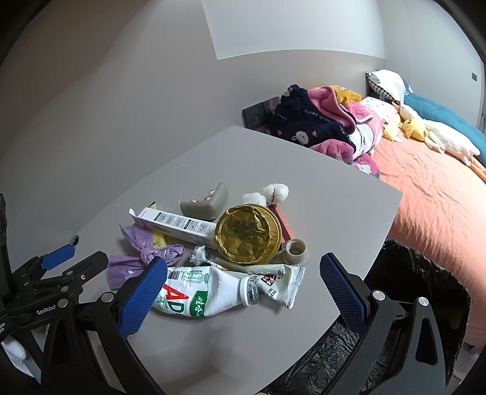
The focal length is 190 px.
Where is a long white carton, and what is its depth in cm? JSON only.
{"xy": [173, 225], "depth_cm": 25.6}
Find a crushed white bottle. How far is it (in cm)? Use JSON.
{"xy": [200, 292], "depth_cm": 18.7}
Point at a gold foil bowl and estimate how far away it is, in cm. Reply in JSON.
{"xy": [248, 234], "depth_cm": 20.9}
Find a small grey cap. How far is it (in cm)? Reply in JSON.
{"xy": [295, 251], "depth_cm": 21.8}
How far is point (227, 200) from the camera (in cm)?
32.0
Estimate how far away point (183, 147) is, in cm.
47.4
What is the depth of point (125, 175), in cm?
39.8
